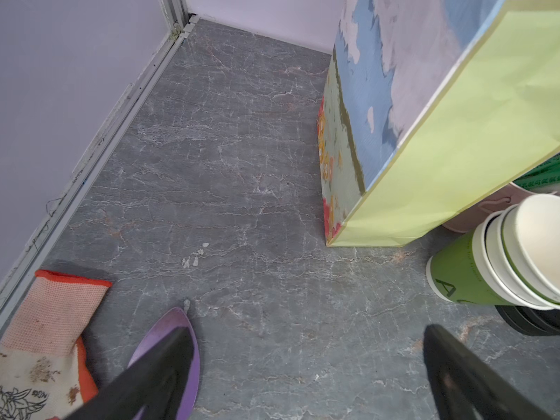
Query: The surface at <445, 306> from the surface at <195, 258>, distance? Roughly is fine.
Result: 13 inches
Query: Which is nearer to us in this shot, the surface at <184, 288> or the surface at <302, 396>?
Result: the surface at <302, 396>
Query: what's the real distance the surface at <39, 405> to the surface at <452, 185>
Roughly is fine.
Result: 15 inches
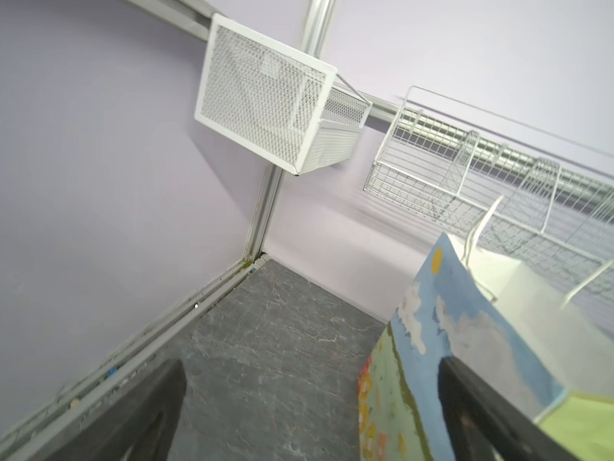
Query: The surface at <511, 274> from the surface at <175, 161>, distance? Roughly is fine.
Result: 18 inches
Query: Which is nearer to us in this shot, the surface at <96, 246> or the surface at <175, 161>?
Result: the surface at <96, 246>
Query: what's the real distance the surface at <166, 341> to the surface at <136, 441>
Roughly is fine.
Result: 14 inches
